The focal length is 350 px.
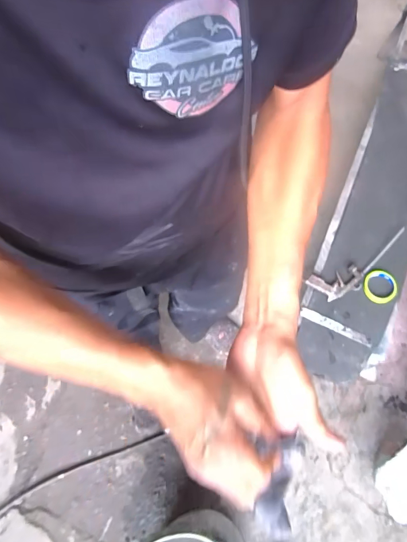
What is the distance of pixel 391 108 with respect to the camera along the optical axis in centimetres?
118.9

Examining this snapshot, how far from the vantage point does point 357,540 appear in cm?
99.6

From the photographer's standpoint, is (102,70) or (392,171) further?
(392,171)

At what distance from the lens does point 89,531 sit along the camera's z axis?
1129 mm

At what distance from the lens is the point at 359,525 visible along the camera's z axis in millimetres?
1009

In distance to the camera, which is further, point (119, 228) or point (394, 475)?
point (394, 475)

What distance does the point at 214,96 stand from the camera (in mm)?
238

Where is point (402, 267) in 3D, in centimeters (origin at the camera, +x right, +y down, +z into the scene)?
(58.7, -1.5, 93.3)

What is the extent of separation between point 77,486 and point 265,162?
1200 millimetres

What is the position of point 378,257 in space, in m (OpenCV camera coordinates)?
(0.517, -0.044, 0.943)

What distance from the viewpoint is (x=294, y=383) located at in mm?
328

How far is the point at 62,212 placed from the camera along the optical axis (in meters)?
0.278

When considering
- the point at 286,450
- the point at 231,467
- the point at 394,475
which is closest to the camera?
the point at 231,467

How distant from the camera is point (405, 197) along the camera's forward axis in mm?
1027

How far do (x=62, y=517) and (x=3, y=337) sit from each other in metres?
1.099

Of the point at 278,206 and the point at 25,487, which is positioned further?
the point at 25,487

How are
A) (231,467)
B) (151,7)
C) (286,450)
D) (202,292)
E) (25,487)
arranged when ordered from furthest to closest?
(25,487), (202,292), (286,450), (231,467), (151,7)

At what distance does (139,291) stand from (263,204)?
10.42 inches

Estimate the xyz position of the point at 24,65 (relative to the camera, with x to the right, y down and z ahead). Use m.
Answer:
(-0.085, -0.104, 0.188)

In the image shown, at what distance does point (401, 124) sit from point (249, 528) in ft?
4.656

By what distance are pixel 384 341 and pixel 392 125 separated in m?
0.819

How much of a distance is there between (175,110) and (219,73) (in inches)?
1.50

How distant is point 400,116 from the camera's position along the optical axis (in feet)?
3.820
